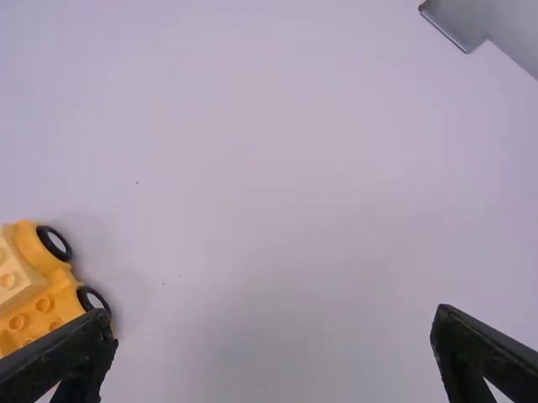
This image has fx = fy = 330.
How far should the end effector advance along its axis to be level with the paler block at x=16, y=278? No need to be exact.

68 millimetres

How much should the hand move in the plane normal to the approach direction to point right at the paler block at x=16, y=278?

left by 136 millimetres / down by 38 millimetres

